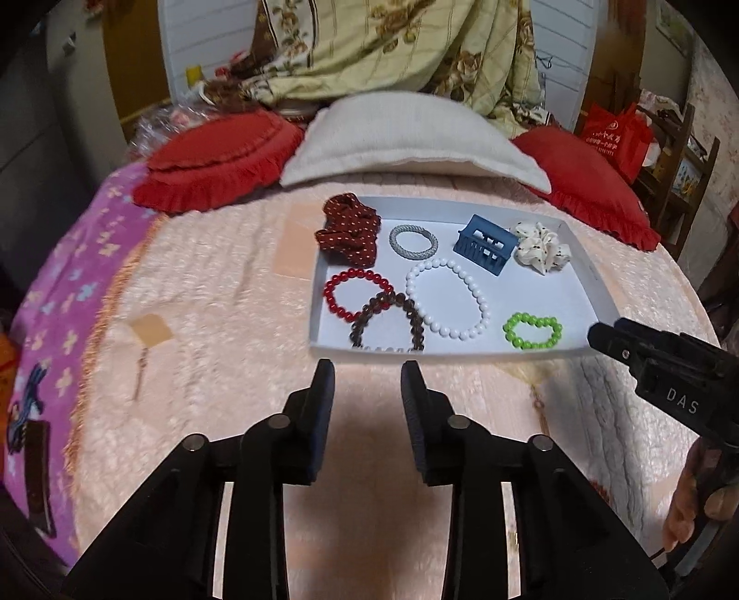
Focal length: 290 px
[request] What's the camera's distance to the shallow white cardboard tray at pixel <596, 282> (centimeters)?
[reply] Its depth is about 27 centimeters.
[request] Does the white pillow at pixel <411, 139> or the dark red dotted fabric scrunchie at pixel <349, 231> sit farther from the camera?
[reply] The more distant is the white pillow.
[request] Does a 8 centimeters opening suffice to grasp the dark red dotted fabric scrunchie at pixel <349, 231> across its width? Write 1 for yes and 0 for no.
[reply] 1
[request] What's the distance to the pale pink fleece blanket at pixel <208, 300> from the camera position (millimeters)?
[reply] 272 millimeters.
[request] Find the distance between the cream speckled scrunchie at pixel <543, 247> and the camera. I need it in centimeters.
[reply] Its depth is about 29 centimeters.
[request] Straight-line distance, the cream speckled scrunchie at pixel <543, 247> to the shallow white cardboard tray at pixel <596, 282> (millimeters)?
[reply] Best guess: 88 millimeters.
